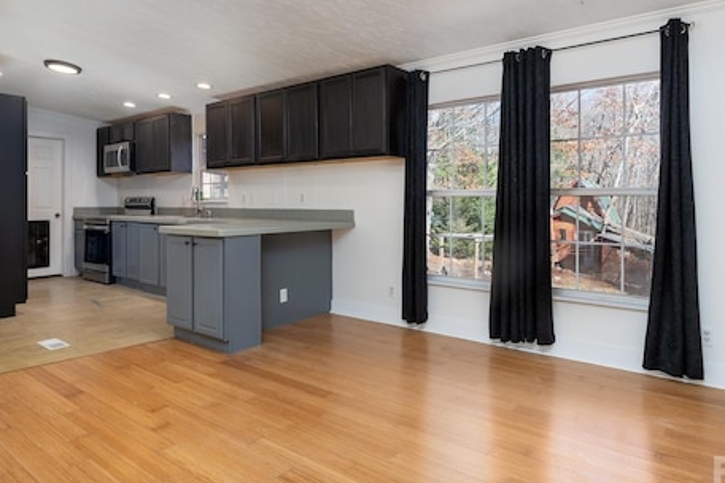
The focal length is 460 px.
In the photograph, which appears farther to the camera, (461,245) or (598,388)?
(461,245)

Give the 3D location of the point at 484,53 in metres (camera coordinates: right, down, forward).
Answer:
(1.01, -1.57, 3.68)

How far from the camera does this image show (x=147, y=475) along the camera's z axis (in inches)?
76.2

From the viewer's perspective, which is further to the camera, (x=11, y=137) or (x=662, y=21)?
(x=11, y=137)

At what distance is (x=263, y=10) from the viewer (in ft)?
10.0

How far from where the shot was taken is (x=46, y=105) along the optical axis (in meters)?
6.27

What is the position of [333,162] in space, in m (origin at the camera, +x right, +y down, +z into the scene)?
(-0.30, -0.82, 4.66)

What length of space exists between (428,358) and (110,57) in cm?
394

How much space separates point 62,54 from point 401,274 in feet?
12.4

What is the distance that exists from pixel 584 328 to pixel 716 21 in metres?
2.16

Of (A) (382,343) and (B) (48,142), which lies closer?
(A) (382,343)

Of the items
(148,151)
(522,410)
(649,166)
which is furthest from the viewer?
(148,151)

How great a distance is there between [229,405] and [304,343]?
3.98ft

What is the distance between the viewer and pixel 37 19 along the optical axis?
3.42m

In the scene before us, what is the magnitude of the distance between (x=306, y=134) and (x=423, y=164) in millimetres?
1285

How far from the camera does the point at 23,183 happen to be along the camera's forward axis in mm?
4296

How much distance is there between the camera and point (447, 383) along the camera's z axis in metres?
2.94

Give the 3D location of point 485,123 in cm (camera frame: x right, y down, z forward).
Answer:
(105, -102, 382)

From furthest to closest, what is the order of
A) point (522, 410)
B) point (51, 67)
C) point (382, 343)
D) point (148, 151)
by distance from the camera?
point (148, 151)
point (51, 67)
point (382, 343)
point (522, 410)

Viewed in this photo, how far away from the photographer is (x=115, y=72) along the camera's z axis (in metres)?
4.64

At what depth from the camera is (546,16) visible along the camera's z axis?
3004mm

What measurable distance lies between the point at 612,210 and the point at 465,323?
148cm

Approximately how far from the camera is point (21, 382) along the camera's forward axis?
2899mm
